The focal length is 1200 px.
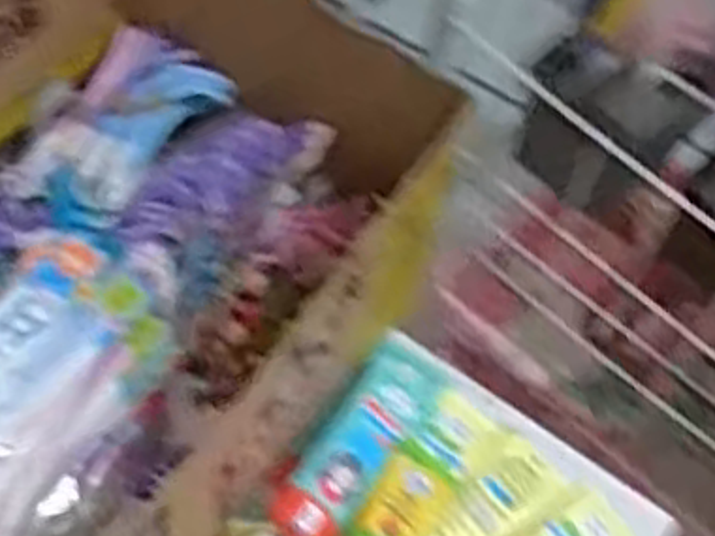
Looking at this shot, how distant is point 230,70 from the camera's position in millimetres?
818

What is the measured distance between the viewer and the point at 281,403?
2.274ft

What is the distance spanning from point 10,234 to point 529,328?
59.1 centimetres

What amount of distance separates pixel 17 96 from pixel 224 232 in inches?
7.11

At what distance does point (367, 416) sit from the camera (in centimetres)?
81.3

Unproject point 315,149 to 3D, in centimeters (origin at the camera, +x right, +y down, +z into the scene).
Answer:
(-2.9, -7.8, 79.4)

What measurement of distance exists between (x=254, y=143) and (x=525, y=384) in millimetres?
460

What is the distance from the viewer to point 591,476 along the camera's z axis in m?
0.850

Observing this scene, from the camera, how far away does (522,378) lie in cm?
114.4

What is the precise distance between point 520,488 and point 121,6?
0.427 m

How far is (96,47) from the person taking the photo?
2.709 feet

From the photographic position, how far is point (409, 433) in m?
0.823

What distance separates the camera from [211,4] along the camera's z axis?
2.582 ft

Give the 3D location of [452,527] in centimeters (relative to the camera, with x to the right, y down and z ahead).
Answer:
(6.1, 17.1, 79.8)

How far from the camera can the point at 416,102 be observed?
2.439 ft

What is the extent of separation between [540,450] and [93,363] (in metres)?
0.319

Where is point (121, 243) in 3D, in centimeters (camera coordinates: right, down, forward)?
(-16.0, -1.7, 80.2)

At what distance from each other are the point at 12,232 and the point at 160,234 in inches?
3.95
